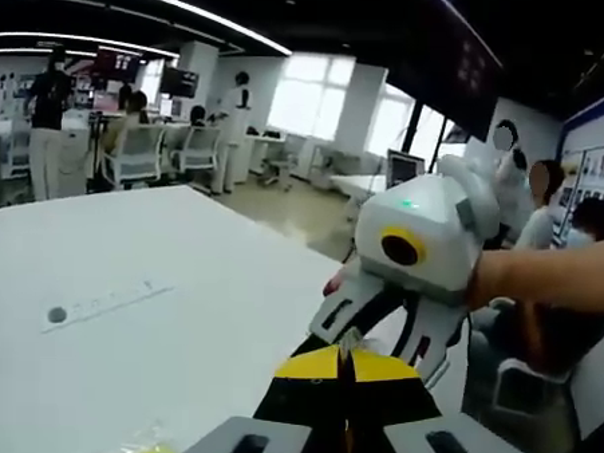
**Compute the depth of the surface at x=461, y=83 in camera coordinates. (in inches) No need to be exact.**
28 inches

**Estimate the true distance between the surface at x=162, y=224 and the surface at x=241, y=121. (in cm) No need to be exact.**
289 centimetres

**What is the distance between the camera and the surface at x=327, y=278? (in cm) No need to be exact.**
71 centimetres

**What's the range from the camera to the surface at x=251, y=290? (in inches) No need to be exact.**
23 inches

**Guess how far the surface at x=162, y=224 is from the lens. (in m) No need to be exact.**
0.77 metres

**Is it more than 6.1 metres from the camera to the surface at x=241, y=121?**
No

